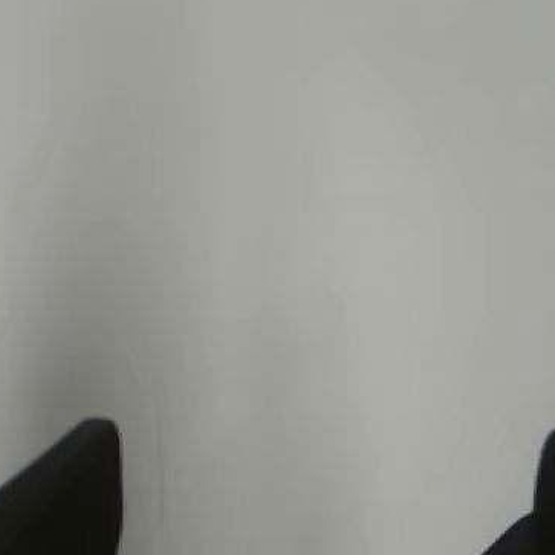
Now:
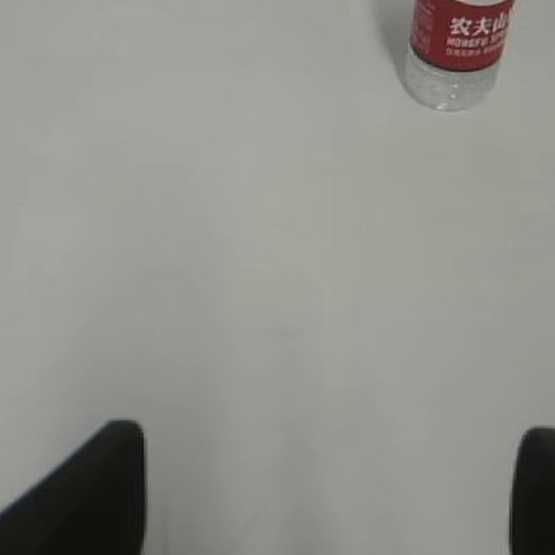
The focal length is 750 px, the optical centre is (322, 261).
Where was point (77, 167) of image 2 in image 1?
[47, 48]
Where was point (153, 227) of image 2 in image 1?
[132, 123]
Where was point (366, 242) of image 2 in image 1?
[348, 146]
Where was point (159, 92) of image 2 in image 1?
out of view
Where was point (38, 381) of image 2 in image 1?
[31, 291]
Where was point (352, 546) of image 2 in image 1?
[325, 453]
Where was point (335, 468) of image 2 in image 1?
[312, 382]
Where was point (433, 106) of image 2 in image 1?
out of view
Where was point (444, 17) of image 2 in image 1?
out of view
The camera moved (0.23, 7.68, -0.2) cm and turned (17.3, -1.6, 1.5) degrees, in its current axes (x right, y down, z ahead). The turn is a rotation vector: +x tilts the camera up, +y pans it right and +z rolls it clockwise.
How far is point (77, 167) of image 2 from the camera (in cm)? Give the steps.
Same point in image 1: (47, 48)
Lens distortion: small
Corrected for the turn = (47, 48) rotated by (-17.3, 1.6, -1.5) degrees = (78, 287)
Shift in y = 287 − 167 = 120 px
Pixels from centre = 287 − 261 = 26 px
Depth = (focal length × move down − pixels from centre × move ahead) ÷ shift = (750 × 7.68 − 26 × (-0.2)) ÷ 120 = (5760 − (-5.2)) ÷ 120 = 5765.2 ÷ 120 = 48.0 cm
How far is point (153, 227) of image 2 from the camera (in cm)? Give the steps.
Same point in image 1: (132, 123)
Lens distortion: small
Corrected for the turn = (132, 123) rotated by (-17.3, 1.6, -1.5) degrees = (155, 356)
Shift in y = 356 − 227 = 129 px
Pixels from centre = 356 − 261 = 95 px
Depth = (focal length × move down − pixels from centre × move ahead) ÷ shift = (750 × 7.68 − 95 × (-0.2)) ÷ 129 = (5760 − (-19)) ÷ 129 = 5779 ÷ 129 = 44.8 cm
